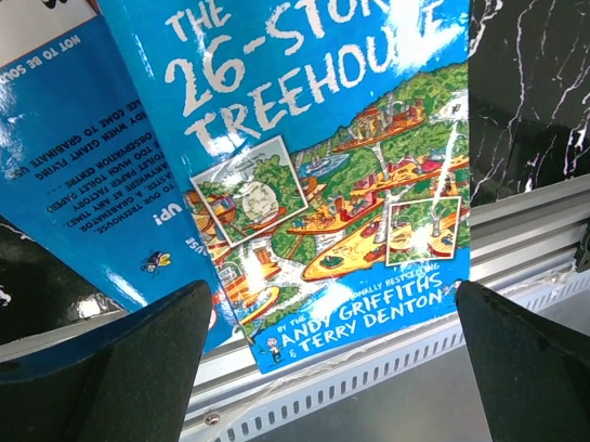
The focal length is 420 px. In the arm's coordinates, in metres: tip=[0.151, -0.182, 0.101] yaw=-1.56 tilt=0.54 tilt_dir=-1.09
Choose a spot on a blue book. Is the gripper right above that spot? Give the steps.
Blue book: at (303, 91)
Going straight down, the gripper lands at: (285, 215)
Error right in the image ≈ 0.011 m
Error up in the image ≈ 0.053 m
Image right, in the arm's axes = (cos(yaw), sin(yaw)) = (cos(-1.56), sin(-1.56)) = (0.011, -1.000)
Image up, in the arm's axes = (-sin(yaw), cos(yaw)) = (1.000, 0.011)
Move = error right · image right + error up · image up = 0.011 · (0.011, -1.000) + 0.053 · (1.000, 0.011) = (0.053, -0.010) m
Target = tip + move = (0.151, -0.182) + (0.053, -0.010) = (0.204, -0.192) m
Length of the move = √(0.053² + (-0.010)²) = 0.054 m
Lined up (within 0.02 m)? 0.054 ≥ 0.02, so no
